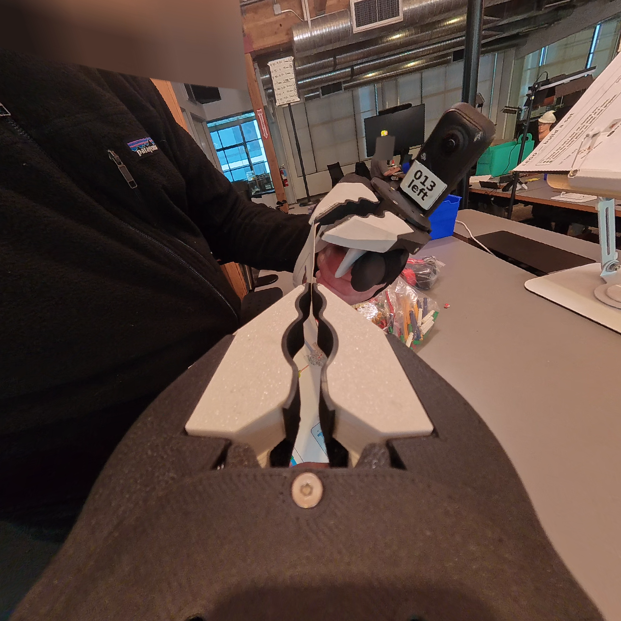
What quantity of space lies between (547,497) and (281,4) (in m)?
5.992

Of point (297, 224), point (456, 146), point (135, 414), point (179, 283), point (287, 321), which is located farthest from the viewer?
point (297, 224)

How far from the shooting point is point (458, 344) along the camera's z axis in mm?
382

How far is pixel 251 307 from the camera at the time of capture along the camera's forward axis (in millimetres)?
587

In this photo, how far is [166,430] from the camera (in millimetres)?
63

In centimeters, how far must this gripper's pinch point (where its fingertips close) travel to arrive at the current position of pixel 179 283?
21.0

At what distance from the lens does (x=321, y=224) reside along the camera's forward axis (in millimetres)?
169

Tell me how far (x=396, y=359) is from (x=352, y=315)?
2.8 centimetres

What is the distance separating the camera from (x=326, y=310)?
10.8 centimetres

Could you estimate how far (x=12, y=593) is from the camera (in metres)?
0.410

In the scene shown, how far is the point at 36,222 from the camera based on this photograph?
19.5 cm

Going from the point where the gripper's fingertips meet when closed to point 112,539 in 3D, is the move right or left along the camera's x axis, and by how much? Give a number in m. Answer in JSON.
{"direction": "left", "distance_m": 0.033}

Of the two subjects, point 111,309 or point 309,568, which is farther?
point 111,309

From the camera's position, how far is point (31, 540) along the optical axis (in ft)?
1.055

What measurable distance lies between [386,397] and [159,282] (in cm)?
28.1

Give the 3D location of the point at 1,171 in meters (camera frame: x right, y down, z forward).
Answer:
(-0.216, -0.097, 0.182)

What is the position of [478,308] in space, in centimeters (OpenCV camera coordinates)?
(28.8, -0.4, 44.7)

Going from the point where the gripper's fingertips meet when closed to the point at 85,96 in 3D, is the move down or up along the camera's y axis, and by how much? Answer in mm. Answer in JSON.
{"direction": "up", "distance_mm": 178}

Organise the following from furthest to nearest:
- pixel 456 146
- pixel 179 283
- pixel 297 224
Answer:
pixel 297 224 → pixel 179 283 → pixel 456 146

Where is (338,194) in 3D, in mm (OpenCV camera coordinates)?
(20, -83, 185)

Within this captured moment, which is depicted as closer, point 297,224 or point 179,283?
point 179,283

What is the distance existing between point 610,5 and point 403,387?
339.57 inches

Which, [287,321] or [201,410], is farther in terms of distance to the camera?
[287,321]

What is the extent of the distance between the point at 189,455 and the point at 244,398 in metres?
0.018

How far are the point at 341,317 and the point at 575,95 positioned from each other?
293.5cm

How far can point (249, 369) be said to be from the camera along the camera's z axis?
80mm

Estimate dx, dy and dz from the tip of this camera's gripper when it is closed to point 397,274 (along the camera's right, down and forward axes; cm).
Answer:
(7.9, -1.8, 8.4)
